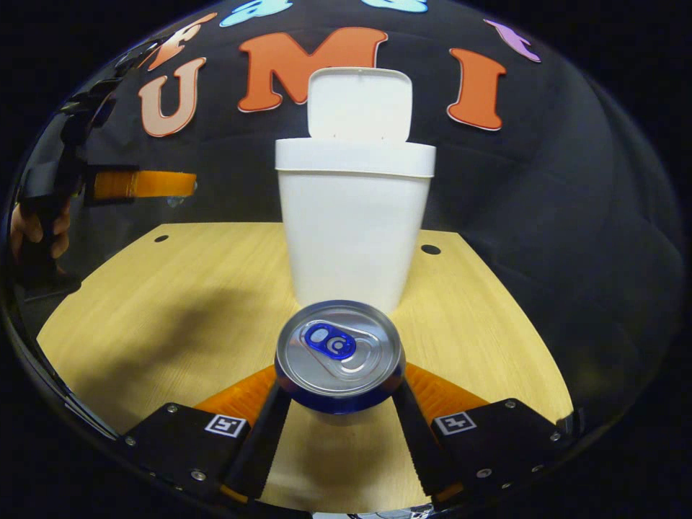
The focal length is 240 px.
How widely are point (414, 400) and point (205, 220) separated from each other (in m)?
0.798

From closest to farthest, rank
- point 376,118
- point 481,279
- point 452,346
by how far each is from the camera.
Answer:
point 452,346
point 376,118
point 481,279

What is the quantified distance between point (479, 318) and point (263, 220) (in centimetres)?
63.8

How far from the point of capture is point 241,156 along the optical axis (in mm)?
546

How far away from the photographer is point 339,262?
277 millimetres

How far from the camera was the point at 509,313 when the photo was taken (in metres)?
0.328

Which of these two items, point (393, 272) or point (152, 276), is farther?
point (152, 276)

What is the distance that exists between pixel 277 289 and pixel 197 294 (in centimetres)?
15.0

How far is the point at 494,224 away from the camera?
0.530m

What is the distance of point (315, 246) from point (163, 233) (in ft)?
2.071

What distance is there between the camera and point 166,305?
309 millimetres

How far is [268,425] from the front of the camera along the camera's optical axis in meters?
0.071

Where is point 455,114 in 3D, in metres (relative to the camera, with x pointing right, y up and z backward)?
(0.272, 0.406, -0.413)

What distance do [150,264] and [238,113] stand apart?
50.1 centimetres

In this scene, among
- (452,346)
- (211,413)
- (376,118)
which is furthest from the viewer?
(376,118)

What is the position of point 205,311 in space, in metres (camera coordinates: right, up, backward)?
(-0.223, -0.092, -0.311)

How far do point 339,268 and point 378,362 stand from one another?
200 mm

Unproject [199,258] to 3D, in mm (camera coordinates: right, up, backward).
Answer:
(-332, 5, -449)

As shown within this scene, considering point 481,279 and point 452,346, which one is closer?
point 452,346

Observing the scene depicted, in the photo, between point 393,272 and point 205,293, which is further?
point 205,293

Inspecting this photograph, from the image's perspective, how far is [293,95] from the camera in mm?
392

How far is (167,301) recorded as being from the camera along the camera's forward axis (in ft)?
1.041

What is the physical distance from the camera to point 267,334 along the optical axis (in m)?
0.284
